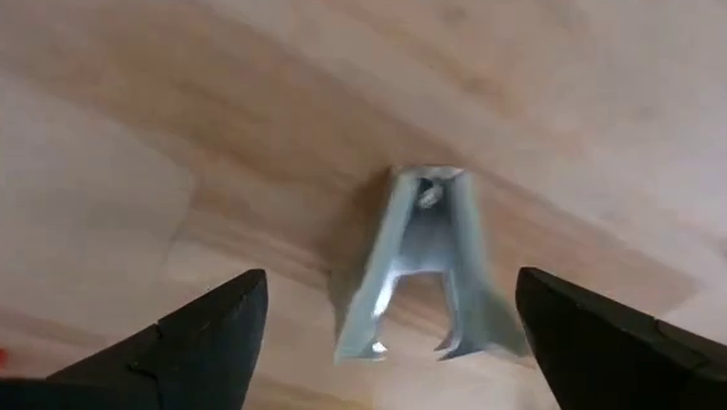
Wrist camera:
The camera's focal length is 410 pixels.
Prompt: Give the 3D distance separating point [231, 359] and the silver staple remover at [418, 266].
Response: 0.06 m

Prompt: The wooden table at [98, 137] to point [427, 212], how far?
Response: 0.08 m

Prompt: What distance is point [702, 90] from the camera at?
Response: 0.11 m

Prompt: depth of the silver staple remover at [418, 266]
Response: 0.12 m

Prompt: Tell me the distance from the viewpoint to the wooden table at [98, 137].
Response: 0.10 m

